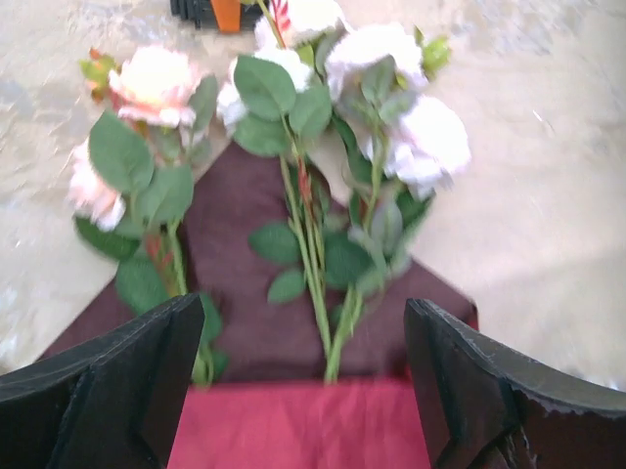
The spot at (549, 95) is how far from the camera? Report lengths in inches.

Approximately 14.9 inches.

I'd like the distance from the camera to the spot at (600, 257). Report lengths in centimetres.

Approximately 36.1 centimetres.

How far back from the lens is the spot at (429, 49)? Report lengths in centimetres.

Approximately 33.6 centimetres.

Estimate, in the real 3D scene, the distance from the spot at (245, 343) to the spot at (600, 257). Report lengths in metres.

Approximately 0.310 metres.

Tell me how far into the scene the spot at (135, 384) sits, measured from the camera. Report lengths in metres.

Approximately 0.096 metres.

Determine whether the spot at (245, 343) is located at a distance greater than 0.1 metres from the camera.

Yes.

